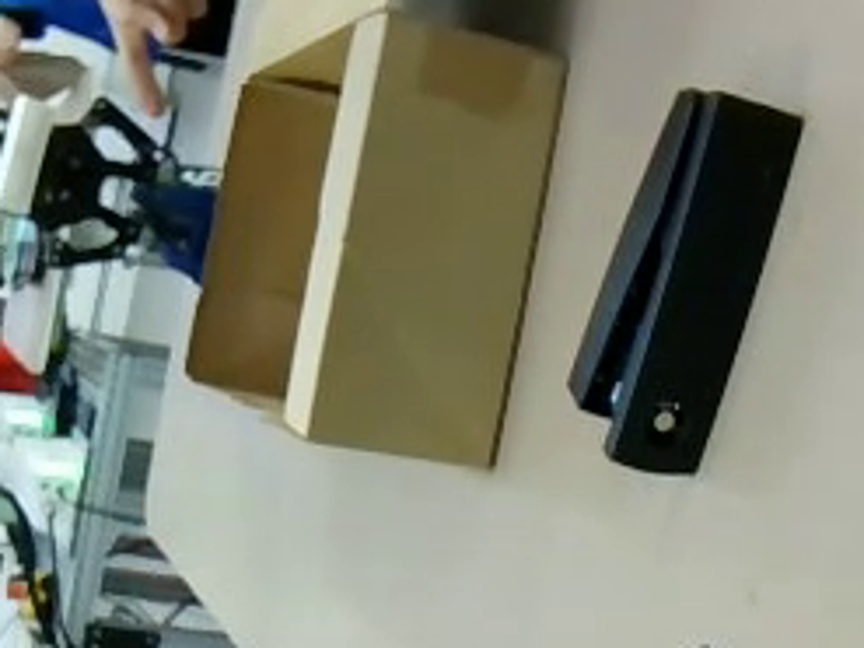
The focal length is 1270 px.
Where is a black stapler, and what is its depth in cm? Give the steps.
Position in the image: (669, 316)
Endpoints: (622, 460), (738, 100)
Span in the image = sqrt((738 - 622)^2 + (460 - 100)^2) = 378 px
Real span: about 12.0 cm
Distance from the camera = focal length * real span / span in the image = 1270 * 12.0 / 378 = 40.3 cm
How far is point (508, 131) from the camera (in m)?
0.531
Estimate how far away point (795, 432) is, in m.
0.357
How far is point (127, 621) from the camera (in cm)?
249.4
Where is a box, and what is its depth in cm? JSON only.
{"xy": [358, 316], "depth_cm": 51.6}
